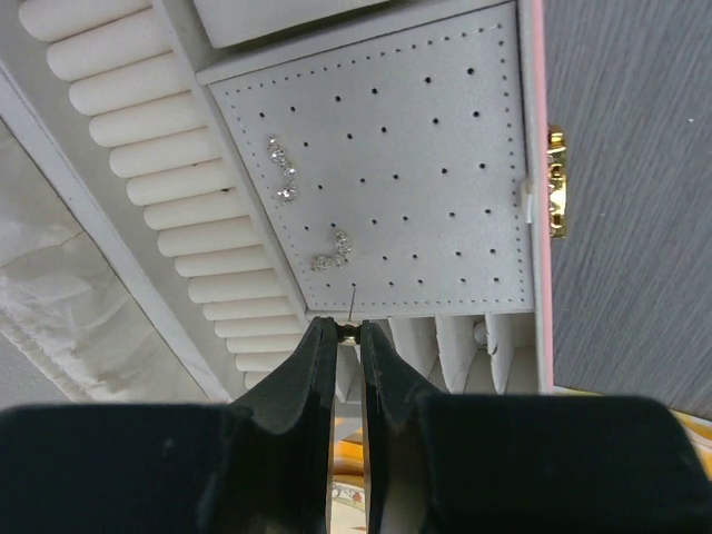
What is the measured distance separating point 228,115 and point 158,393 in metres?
0.151

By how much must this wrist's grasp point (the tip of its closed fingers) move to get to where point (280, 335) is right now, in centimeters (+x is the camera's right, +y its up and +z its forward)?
(-3.6, -1.6, 7.7)

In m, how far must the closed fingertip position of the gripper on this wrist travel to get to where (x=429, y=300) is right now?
0.041

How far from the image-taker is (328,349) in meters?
0.106

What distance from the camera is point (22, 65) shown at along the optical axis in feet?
0.492

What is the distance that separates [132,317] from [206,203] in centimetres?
7.4

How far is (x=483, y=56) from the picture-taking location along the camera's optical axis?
0.381 feet

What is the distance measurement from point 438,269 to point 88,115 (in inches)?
5.80

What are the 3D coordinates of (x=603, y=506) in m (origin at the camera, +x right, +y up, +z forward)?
(0.017, -0.016, 0.029)

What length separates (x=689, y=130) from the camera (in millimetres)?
185

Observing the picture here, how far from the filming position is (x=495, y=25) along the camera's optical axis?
0.363 ft

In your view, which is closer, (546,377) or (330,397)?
(330,397)

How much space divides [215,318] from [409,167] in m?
0.137

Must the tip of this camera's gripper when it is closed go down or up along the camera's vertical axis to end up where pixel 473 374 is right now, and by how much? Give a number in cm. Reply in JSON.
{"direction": "down", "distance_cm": 3.3}

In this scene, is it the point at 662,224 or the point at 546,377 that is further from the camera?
the point at 662,224

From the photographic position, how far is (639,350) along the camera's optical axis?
0.868 feet

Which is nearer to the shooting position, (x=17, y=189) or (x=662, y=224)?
(x=17, y=189)

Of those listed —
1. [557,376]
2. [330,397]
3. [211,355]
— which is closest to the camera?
[330,397]

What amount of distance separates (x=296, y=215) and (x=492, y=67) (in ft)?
0.277

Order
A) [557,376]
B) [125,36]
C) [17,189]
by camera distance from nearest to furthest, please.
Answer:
[125,36] → [17,189] → [557,376]

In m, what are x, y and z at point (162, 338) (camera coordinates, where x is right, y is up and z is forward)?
(-0.102, -0.036, 0.228)

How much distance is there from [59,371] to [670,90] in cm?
28.1

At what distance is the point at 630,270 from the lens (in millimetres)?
233

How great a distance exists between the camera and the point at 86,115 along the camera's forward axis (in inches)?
6.58

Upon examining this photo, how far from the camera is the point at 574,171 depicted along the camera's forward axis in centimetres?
20.6

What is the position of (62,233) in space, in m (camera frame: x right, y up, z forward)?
(-0.123, 0.015, 0.181)

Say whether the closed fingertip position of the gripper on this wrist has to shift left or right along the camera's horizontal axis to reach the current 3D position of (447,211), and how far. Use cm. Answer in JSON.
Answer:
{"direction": "right", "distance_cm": 3.4}
